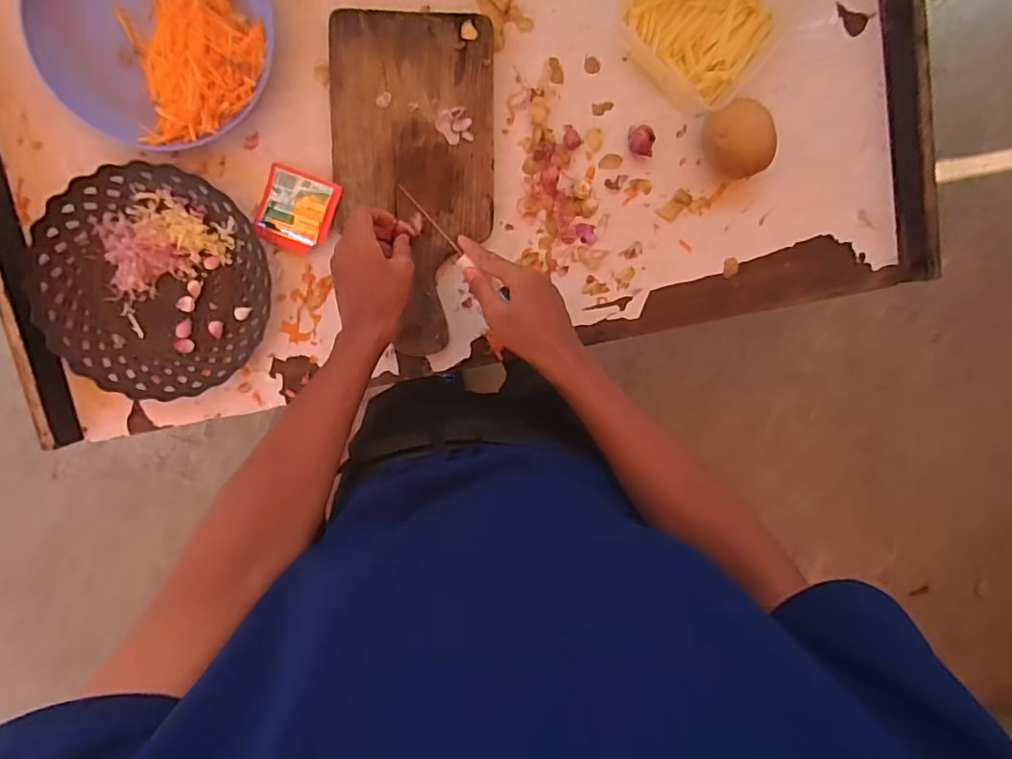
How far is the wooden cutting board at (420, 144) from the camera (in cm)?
58.7
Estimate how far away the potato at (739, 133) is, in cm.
60.5
